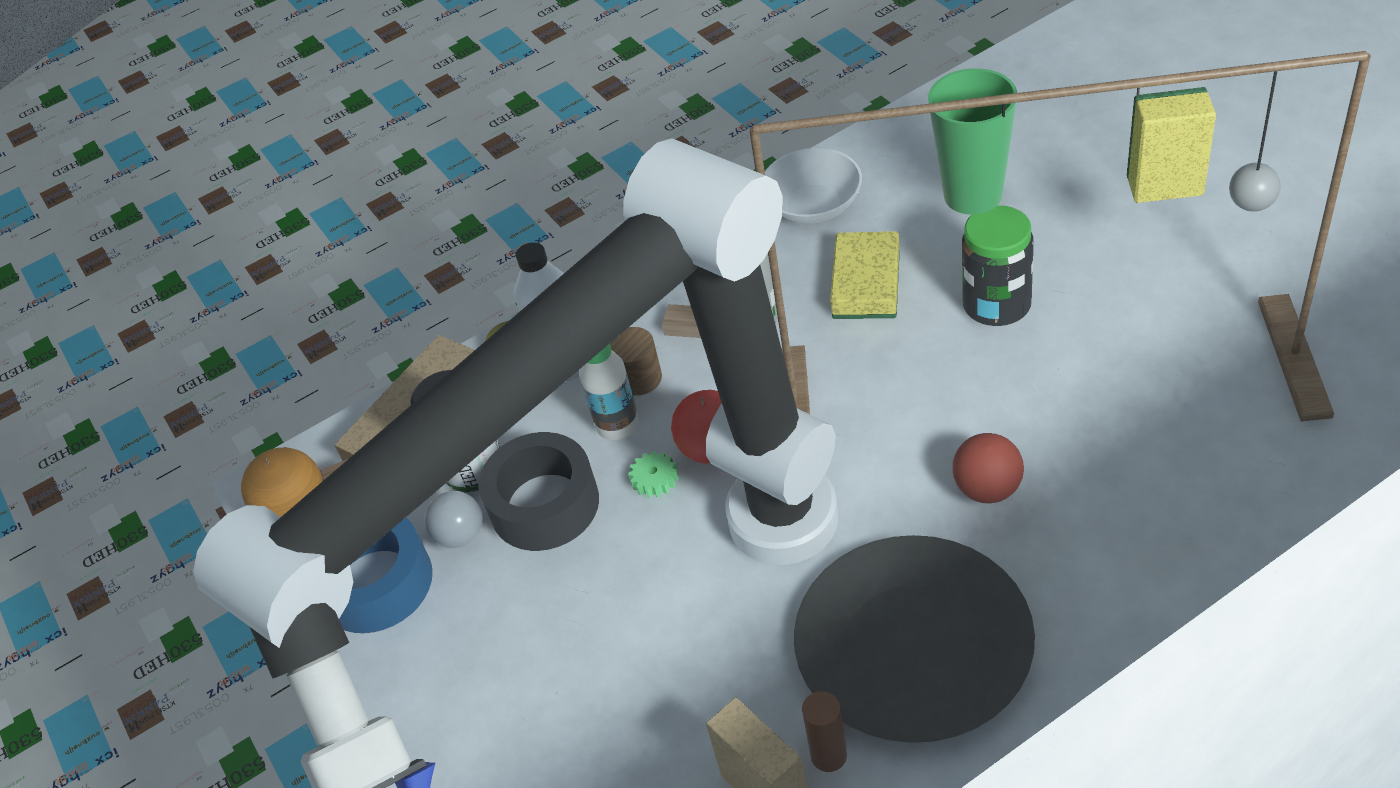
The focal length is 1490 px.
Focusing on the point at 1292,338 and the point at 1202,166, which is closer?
the point at 1202,166

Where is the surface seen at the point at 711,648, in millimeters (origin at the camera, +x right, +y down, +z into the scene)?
(11, 233, 1363)

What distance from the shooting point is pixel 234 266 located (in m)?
3.15

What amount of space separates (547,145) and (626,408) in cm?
184.8

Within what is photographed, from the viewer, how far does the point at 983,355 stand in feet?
5.07

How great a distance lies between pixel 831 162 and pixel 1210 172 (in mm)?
425

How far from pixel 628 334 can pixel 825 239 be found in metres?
0.28

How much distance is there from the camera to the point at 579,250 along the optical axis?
3.02 metres

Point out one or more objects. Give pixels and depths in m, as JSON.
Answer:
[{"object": "box", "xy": [752, 751], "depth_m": 1.185}]

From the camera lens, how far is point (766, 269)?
1.55m

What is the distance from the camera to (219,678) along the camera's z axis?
8.111 ft

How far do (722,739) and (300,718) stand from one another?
139.4 centimetres

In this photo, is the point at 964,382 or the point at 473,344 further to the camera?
the point at 473,344

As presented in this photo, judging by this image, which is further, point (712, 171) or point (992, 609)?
point (992, 609)

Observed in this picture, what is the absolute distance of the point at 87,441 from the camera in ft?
9.43

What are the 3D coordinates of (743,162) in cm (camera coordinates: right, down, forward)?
(9.1, -48.7, 312.8)

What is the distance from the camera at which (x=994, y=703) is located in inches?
49.94

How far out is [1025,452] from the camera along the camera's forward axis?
145.6cm
